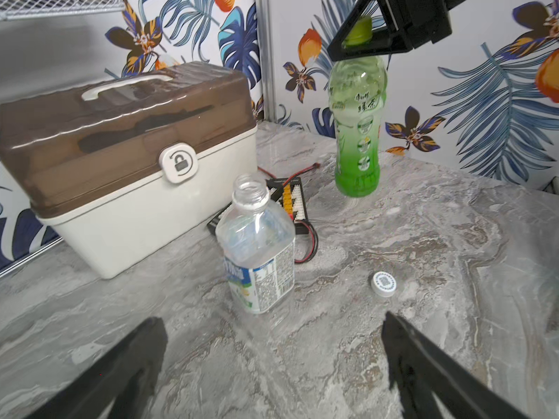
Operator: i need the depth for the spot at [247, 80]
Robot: 14.8 in.
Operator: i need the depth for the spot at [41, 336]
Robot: 11.8 in.
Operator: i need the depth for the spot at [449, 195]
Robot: 18.6 in.
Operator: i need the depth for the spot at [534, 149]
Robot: 19.3 in.
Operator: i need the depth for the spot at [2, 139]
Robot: 8.8 in.
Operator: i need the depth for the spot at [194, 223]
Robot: 16.2 in.
